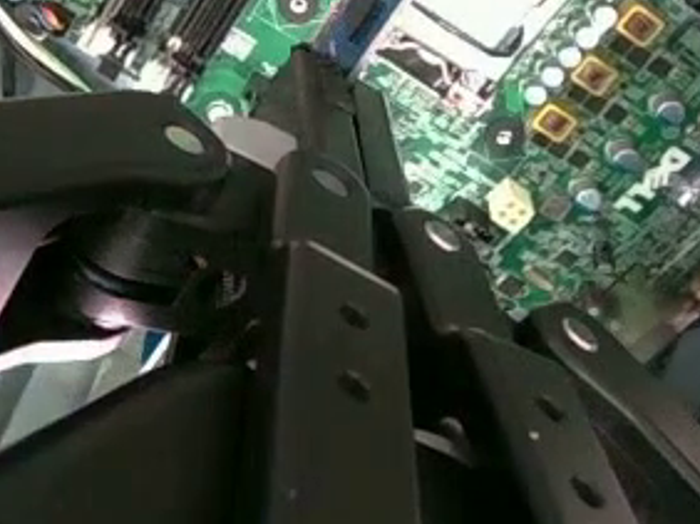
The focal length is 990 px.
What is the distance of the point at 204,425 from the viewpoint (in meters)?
0.08

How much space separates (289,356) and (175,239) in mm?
31

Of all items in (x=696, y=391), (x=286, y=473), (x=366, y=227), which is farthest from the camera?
(x=696, y=391)

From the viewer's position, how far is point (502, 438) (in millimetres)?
92

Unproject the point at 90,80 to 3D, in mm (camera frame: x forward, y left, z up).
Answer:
(303, 83, 58)

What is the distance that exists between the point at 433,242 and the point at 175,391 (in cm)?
5.3

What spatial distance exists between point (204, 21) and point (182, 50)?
12 millimetres

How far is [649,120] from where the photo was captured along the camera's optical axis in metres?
0.30

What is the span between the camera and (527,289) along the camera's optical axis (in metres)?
0.34

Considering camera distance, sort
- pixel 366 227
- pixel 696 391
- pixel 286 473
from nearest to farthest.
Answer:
1. pixel 286 473
2. pixel 366 227
3. pixel 696 391

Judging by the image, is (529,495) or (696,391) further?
(696,391)

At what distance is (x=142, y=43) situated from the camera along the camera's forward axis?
285 mm

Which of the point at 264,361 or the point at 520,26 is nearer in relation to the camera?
the point at 264,361

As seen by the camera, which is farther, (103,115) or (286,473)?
(103,115)

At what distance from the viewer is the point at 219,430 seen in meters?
0.08

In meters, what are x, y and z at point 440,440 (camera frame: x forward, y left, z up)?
(0.100, -0.009, -0.018)

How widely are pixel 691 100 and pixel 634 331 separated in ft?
0.26

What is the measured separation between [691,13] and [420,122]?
82 mm

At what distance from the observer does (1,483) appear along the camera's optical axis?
0.07 metres

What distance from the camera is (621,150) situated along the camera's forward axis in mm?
304

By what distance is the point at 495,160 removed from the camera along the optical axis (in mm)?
311

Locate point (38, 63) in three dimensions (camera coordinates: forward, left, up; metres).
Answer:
(0.293, 0.096, 0.061)

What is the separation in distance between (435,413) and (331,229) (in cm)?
2.3
